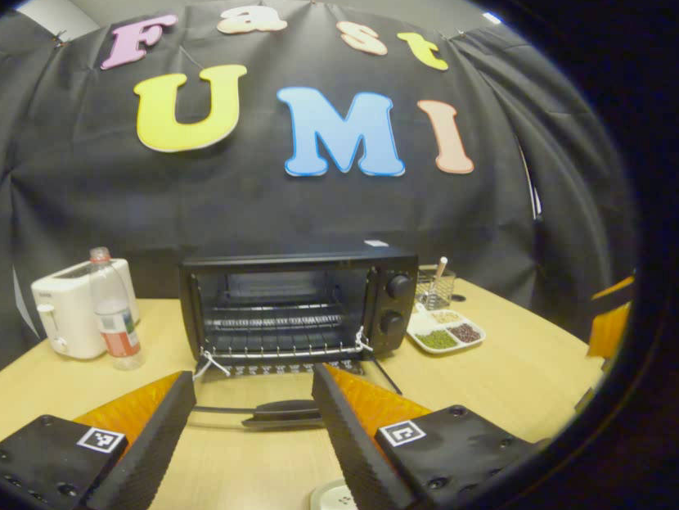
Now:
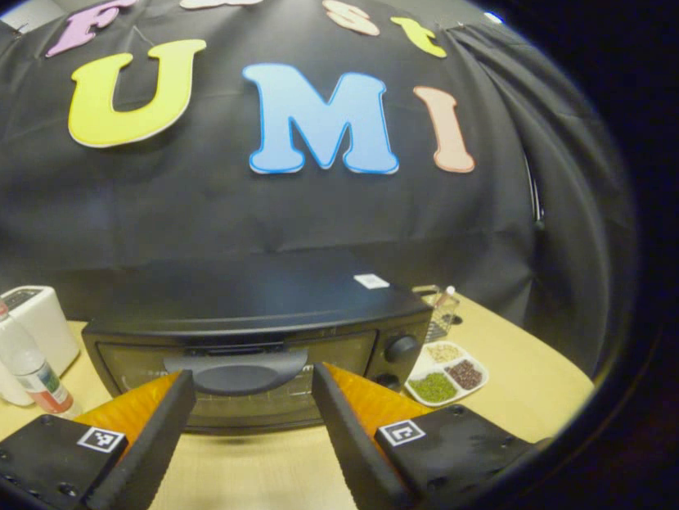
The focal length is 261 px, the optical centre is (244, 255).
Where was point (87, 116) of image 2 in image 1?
[153, 126]
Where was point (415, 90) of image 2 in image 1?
[419, 104]
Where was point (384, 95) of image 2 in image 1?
[392, 110]
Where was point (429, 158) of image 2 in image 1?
[431, 162]
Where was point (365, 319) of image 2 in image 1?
[367, 257]
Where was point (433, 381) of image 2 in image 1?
[436, 336]
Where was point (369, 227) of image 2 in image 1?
[381, 218]
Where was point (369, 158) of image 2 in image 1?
[380, 163]
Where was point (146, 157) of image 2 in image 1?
[203, 161]
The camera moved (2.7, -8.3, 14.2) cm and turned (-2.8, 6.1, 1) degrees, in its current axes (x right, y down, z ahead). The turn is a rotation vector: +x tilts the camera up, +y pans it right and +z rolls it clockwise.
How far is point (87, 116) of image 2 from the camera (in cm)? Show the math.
Match in image 1: (153, 126)
Lens distortion: too large to triangulate
Depth ≈ 44.4 cm
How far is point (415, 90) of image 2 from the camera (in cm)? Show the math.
Match in image 1: (419, 104)
Lens distortion: too large to triangulate
Depth ≈ 47.9 cm
